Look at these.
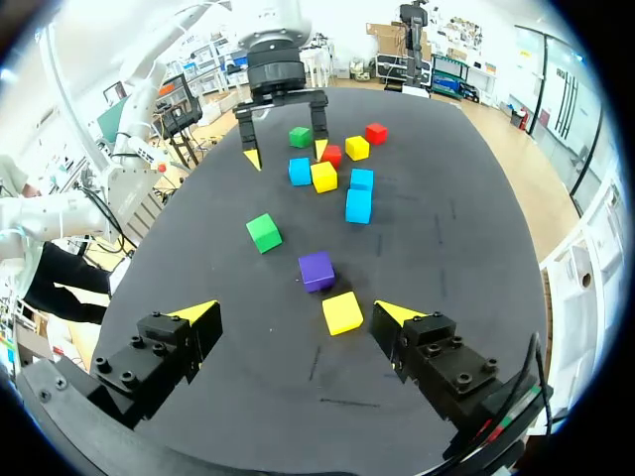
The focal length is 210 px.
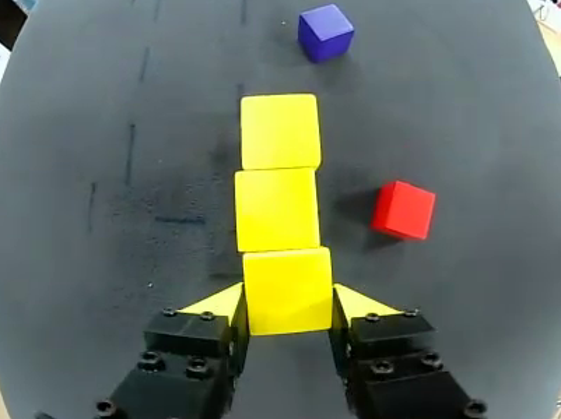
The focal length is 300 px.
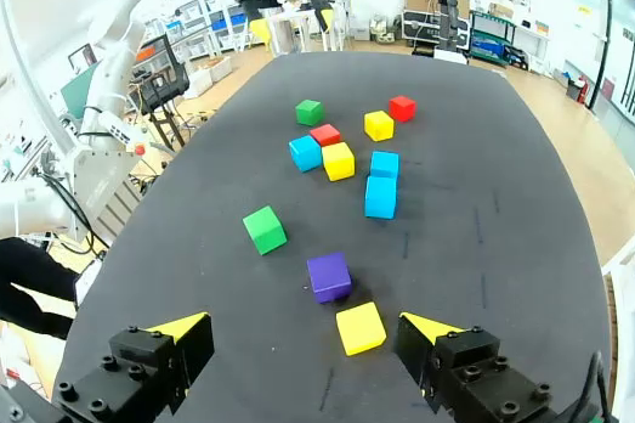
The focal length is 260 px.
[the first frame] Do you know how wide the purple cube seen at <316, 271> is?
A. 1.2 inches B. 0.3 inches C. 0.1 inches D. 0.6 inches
A

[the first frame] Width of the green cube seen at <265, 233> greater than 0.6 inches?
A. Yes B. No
A

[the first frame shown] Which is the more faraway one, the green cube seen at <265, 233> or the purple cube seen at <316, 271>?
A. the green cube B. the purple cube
A

